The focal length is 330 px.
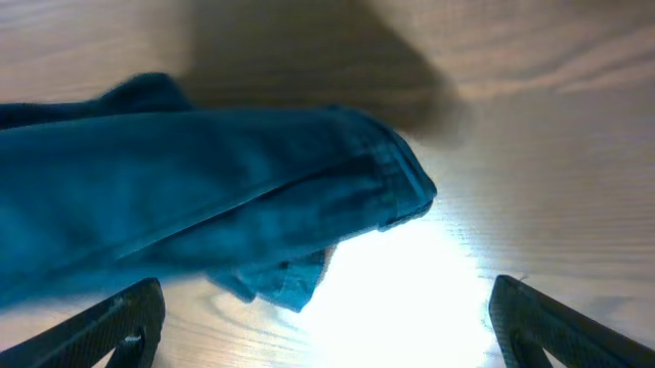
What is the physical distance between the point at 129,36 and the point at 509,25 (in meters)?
0.432

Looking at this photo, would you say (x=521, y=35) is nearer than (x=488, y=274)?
Yes

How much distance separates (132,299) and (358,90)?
29.1cm

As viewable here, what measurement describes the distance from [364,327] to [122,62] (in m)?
0.449

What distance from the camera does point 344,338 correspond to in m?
0.384

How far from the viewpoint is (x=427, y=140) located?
1.046 ft

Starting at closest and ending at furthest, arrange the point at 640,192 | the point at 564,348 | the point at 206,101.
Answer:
the point at 564,348
the point at 640,192
the point at 206,101

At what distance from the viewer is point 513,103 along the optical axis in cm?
29.0

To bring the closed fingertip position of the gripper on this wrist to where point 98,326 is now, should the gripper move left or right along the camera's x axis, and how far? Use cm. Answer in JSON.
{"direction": "left", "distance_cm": 4.9}

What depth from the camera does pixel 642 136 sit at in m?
0.263

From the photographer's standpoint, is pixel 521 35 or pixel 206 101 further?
pixel 206 101

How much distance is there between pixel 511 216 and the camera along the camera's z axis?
30.4 cm

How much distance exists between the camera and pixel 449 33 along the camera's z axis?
29.8 centimetres

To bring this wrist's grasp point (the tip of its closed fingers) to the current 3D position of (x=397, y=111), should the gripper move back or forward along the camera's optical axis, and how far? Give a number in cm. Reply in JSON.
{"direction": "forward", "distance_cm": 22.9}

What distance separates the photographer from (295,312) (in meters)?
0.400

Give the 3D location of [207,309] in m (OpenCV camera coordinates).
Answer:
(-0.159, 0.172, 0.448)

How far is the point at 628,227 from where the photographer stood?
0.276m

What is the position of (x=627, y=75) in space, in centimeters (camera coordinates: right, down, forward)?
(24.0, -8.5, 26.0)

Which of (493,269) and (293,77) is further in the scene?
(293,77)

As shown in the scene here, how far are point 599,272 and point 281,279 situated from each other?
0.298 meters

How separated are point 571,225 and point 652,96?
0.116 m

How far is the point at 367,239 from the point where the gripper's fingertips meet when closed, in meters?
0.266

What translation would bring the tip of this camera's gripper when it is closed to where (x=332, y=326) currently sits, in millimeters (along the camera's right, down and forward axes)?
(9, 134, 292)

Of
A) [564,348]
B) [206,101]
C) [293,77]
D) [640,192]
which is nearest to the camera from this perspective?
[564,348]

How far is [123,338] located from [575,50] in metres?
0.349

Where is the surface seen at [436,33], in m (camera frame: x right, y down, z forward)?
(0.102, -0.136, 0.302)

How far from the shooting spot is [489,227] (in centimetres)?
31.2
